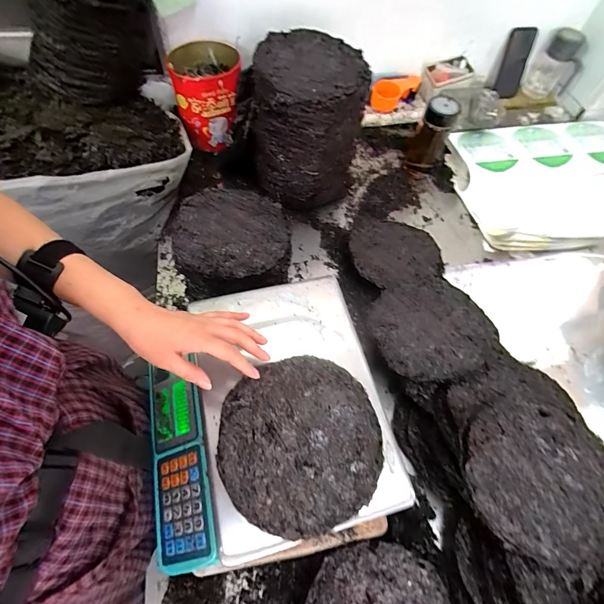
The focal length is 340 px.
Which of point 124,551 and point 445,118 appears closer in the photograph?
point 124,551

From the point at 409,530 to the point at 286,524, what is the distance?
0.259 meters

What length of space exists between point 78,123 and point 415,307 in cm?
75.5

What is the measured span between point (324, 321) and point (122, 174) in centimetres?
49.9

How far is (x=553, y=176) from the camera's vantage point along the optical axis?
886mm

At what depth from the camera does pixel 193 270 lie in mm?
569

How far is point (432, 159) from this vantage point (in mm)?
878

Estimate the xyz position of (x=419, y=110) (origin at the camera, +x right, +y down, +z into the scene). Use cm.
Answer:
(35.7, -58.2, 103.1)

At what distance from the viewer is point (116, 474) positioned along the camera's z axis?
35.4 cm

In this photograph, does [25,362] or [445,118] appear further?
[445,118]

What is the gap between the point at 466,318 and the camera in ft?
1.954

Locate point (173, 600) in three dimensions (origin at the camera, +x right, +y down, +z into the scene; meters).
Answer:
(-0.178, 0.415, 0.473)

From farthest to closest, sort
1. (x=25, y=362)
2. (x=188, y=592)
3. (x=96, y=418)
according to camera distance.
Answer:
1. (x=188, y=592)
2. (x=96, y=418)
3. (x=25, y=362)

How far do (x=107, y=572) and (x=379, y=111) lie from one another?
42.81 inches

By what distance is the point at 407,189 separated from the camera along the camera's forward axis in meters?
0.885

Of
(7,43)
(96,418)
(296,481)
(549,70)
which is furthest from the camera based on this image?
(549,70)

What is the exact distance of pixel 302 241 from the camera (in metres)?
0.776

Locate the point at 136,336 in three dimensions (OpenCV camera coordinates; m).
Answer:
(-0.172, 0.036, 0.353)

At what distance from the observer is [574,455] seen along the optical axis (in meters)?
0.463

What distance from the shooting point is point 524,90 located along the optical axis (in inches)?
43.00

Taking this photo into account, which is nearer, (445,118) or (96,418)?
(96,418)

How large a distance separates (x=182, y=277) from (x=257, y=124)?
13.61 inches

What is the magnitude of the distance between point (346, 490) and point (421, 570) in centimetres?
18.5
